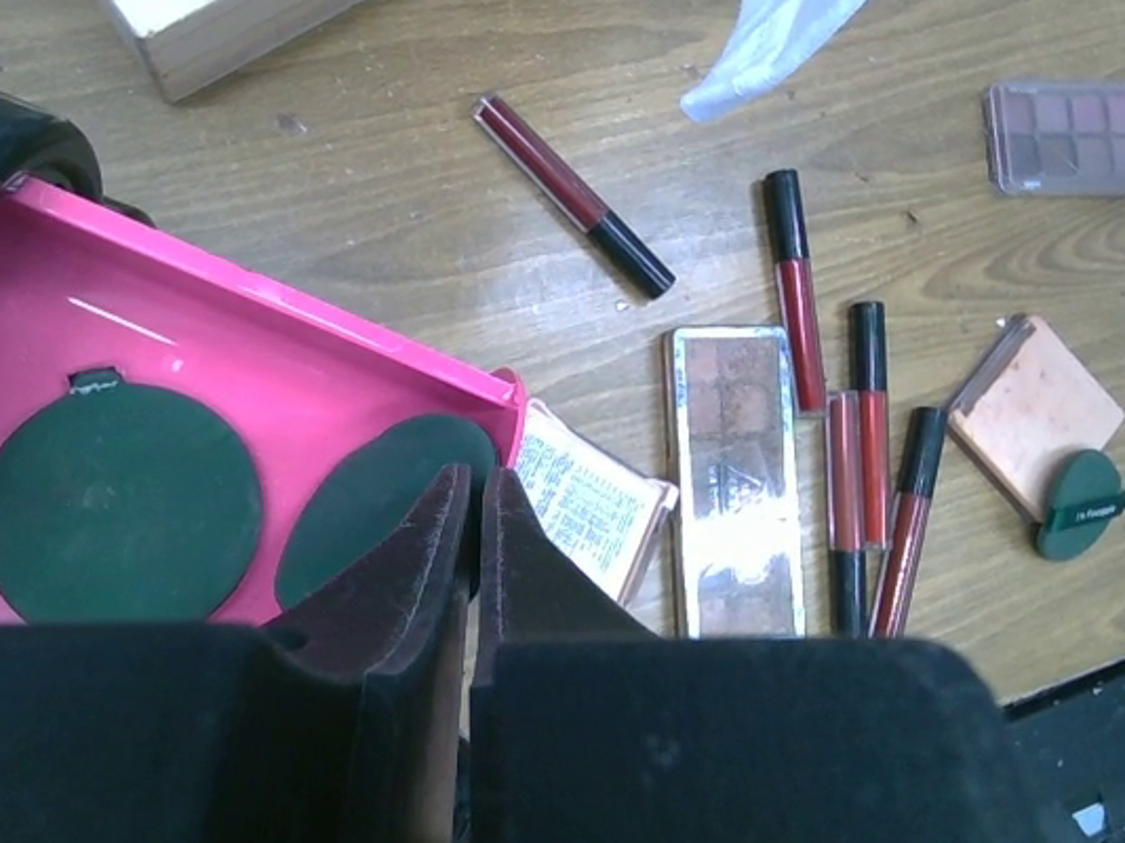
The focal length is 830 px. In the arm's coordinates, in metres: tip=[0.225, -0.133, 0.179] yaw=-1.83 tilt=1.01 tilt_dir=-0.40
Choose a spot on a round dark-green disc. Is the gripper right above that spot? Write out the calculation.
Round dark-green disc: pixel (121, 504)
Where the gripper would land: (401, 483)
Gap right in the image: about -0.066 m
Gap up in the image: about -0.003 m
Image right, in the arm's axes = (cos(yaw), sin(yaw)) = (cos(-1.83), sin(-1.83)) = (-0.256, -0.967)
Image up, in the arm's axes = (-sin(yaw), cos(yaw)) = (0.967, -0.256)
Move = gap right * image right + gap up * image up = -0.066 * (-0.256, -0.967) + (-0.003) * (0.967, -0.256) = (0.014, 0.065) m
Goal = tip + move = (0.225, -0.133) + (0.014, 0.065) = (0.239, -0.068) m
Length of the move = sqrt(0.014^2 + 0.065^2) = 0.066 m
Lined up (within 0.02 m)? 0.066 >= 0.02, so no
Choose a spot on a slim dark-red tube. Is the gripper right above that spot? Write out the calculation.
Slim dark-red tube: pixel (795, 272)
Where the gripper would land: (401, 483)
Gap right in the image: about 0.159 m
Gap up in the image: about 0.087 m
Image right, in the arm's axes = (cos(yaw), sin(yaw)) = (cos(-1.83), sin(-1.83)) = (-0.256, -0.967)
Image up, in the arm's axes = (-sin(yaw), cos(yaw)) = (0.967, -0.256)
Move = gap right * image right + gap up * image up = 0.159 * (-0.256, -0.967) + 0.087 * (0.967, -0.256) = (0.043, -0.176) m
Goal = tip + move = (0.225, -0.133) + (0.043, -0.176) = (0.268, -0.309) m
Length of the move = sqrt(0.043^2 + (-0.176)^2) = 0.181 m
Lined up (within 0.02 m)? 0.181 >= 0.02, so no
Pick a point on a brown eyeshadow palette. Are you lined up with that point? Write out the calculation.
Brown eyeshadow palette: pixel (1100, 140)
Where the gripper would land: (401, 483)
Gap right in the image: about 0.325 m
Gap up in the image: about 0.161 m
Image right, in the arm's axes = (cos(yaw), sin(yaw)) = (cos(-1.83), sin(-1.83)) = (-0.256, -0.967)
Image up, in the arm's axes = (-sin(yaw), cos(yaw)) = (0.967, -0.256)
Move = gap right * image right + gap up * image up = 0.325 * (-0.256, -0.967) + 0.161 * (0.967, -0.256) = (0.072, -0.355) m
Goal = tip + move = (0.225, -0.133) + (0.072, -0.355) = (0.297, -0.488) m
Length of the move = sqrt(0.072^2 + (-0.355)^2) = 0.362 m
Lined up (within 0.02 m)? 0.362 >= 0.02, so no
